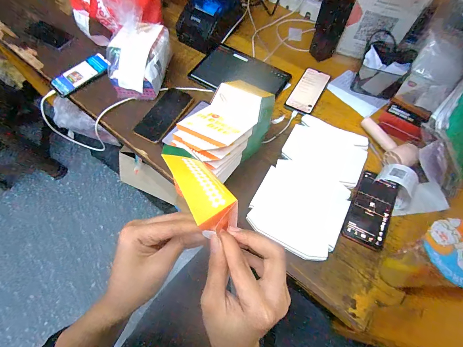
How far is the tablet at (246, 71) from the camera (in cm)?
69.6
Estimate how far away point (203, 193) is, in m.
0.257
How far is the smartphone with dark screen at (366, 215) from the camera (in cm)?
51.5
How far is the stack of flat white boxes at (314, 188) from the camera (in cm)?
55.0
